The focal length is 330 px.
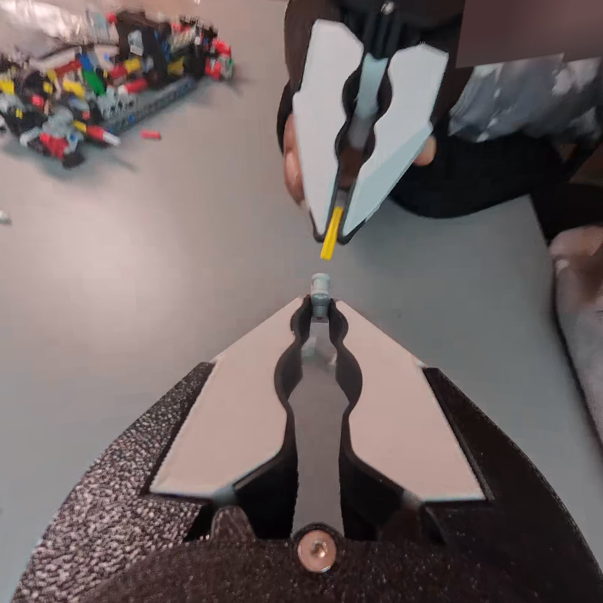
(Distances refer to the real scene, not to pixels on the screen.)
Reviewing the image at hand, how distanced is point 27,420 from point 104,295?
8.3 cm

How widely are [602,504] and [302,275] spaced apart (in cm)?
21.6

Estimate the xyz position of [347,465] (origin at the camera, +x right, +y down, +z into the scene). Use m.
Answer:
(0.010, 0.035, 0.067)

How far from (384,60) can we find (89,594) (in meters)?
0.230

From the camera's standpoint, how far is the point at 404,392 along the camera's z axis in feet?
0.274

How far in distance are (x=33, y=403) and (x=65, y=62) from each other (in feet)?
0.896

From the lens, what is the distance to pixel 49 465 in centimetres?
16.4

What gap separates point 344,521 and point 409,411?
0.357ft

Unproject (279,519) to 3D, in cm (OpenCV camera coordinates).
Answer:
(-1.0, 10.5, 15.0)

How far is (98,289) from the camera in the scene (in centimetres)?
22.7

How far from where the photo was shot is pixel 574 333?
201mm

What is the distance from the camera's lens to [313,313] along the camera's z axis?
0.139m

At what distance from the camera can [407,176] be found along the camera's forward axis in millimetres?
282

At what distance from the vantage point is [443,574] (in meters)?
0.044

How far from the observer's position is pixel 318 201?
0.147 meters

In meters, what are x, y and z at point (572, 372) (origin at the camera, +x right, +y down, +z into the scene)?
(0.174, 0.047, 0.200)

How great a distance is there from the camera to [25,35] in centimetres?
39.8
